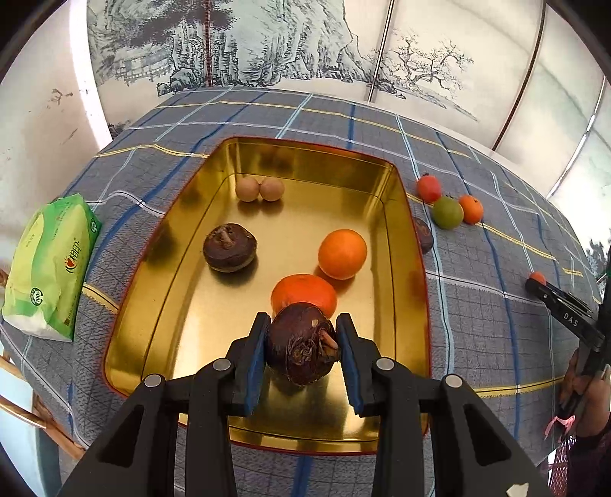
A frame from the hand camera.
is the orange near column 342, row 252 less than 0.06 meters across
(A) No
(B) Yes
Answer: (B)
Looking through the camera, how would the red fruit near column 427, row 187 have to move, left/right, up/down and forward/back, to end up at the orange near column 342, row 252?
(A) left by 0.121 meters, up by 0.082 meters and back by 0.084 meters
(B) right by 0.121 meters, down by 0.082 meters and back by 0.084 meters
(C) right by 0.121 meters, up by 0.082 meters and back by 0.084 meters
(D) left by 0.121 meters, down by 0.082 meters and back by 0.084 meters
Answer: (D)
